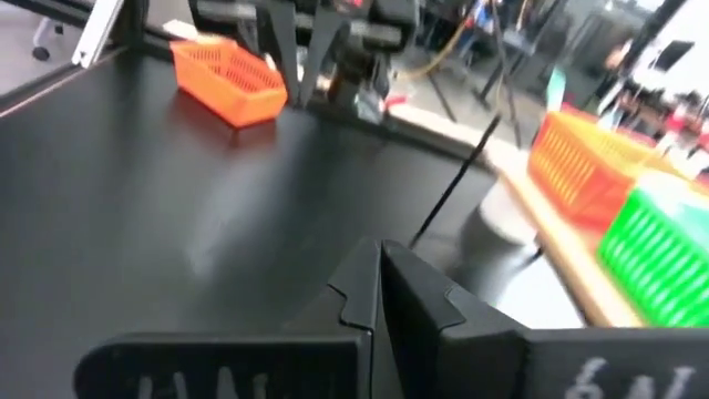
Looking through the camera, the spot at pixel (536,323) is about 16.4in away.
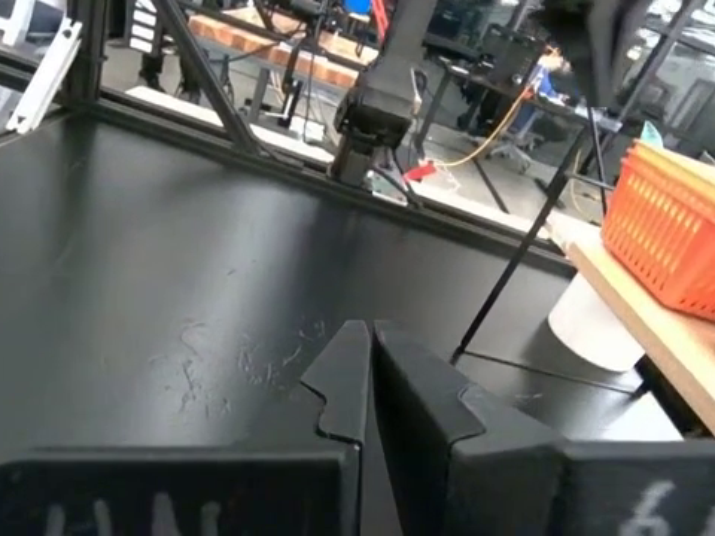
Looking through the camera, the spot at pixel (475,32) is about 136.3in away.
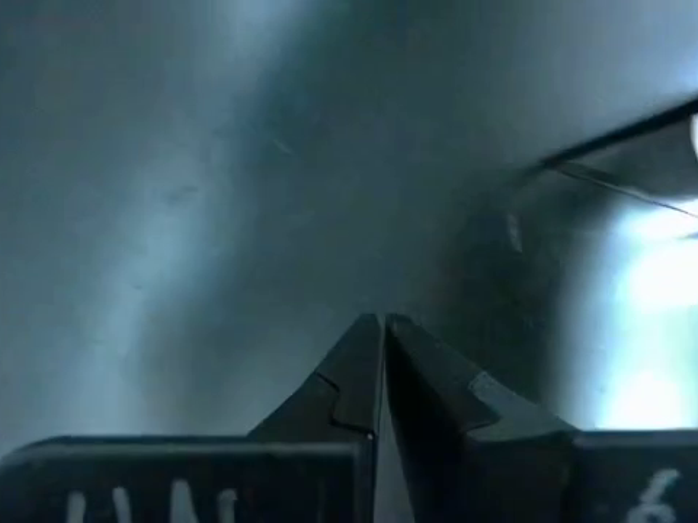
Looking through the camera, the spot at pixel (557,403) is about 13.3in away.
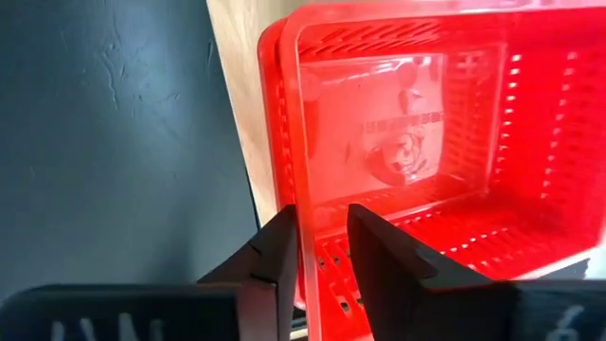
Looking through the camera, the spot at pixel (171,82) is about 11.3in away.
